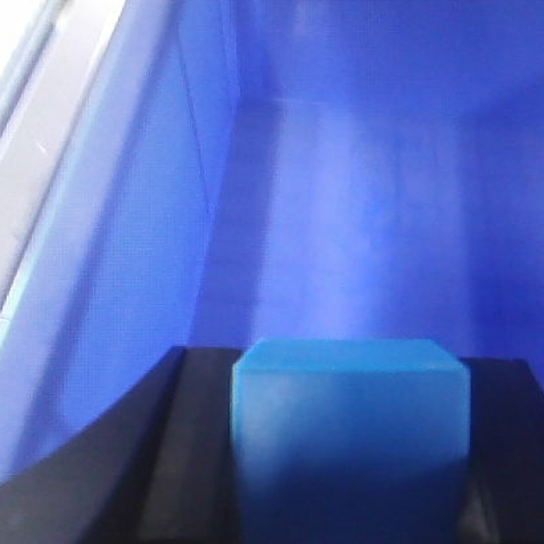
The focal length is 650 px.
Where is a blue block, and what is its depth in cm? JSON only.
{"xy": [348, 449], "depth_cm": 9.2}
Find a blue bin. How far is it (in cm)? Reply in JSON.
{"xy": [108, 303], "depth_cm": 24.8}
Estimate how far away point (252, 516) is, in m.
0.092
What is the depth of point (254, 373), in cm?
9.2
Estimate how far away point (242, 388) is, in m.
0.092
